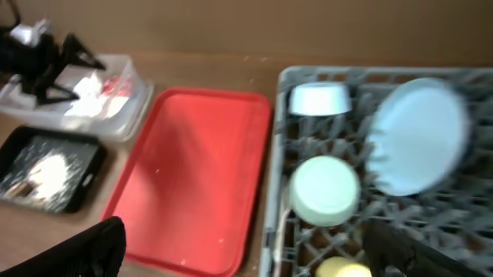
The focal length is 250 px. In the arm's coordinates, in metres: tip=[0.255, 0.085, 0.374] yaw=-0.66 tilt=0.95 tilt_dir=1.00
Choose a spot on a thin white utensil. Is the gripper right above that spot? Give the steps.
Thin white utensil: at (280, 233)
Going straight down, the gripper lands at: (270, 264)
Error right in the image ≈ 0.018 m
Error up in the image ≈ 0.047 m
Image right, in the arm's axes = (cos(yaw), sin(yaw)) = (cos(-0.66), sin(-0.66)) = (0.790, -0.613)
Image up, in the arm's axes = (-sin(yaw), cos(yaw)) = (0.613, 0.790)
Move = error right · image right + error up · image up = 0.018 · (0.790, -0.613) + 0.047 · (0.613, 0.790) = (0.043, 0.026) m
New position = tip + move = (0.255, 0.085) + (0.043, 0.026) = (0.298, 0.111) m
Distance to move = √(0.043² + 0.026²) = 0.050 m
Lined up (within 0.02 m)? 0.050 ≥ 0.02, so no
